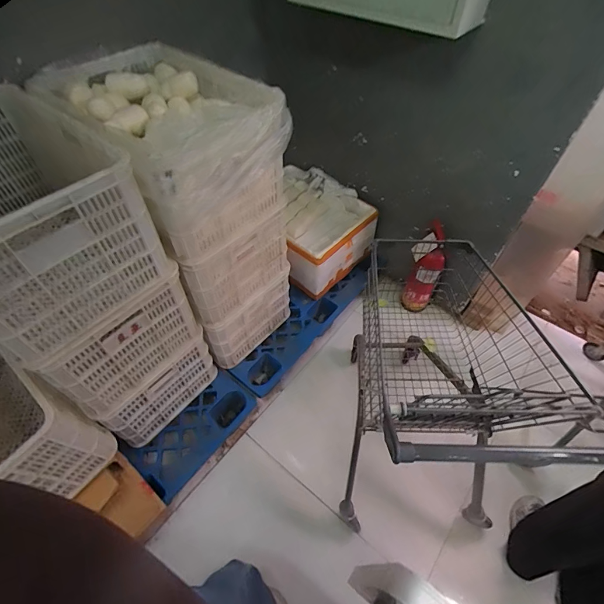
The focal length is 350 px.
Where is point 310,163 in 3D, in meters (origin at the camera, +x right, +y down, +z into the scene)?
(0.042, -0.686, 1.746)

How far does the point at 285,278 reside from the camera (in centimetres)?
141.8

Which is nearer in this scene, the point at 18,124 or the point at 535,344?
the point at 18,124

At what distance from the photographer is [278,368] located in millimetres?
1557

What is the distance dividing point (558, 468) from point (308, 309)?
1.110m

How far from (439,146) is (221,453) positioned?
149.6cm

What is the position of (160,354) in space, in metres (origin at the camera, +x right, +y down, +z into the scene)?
(-0.445, 0.164, 1.108)

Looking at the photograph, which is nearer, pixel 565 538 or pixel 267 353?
pixel 565 538

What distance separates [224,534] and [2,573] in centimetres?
126.6

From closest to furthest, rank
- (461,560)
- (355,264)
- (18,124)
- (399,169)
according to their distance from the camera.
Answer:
(18,124), (461,560), (399,169), (355,264)

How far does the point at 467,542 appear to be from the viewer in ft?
3.988

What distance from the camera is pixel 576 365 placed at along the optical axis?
1679 mm

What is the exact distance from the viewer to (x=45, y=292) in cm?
73.0

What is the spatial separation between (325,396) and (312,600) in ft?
2.194

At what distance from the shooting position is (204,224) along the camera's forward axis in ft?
2.971

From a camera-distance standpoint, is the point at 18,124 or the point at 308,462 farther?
the point at 308,462

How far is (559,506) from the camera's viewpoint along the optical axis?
1.045 meters

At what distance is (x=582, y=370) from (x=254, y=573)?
167.6cm

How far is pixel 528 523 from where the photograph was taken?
1.130 m

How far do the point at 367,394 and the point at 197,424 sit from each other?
27.50 inches

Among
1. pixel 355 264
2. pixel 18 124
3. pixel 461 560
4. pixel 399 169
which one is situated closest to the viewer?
pixel 18 124

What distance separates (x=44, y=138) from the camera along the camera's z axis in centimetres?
94.9

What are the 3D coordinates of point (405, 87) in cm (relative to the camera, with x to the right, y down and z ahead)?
(37.5, -77.9, 128.6)
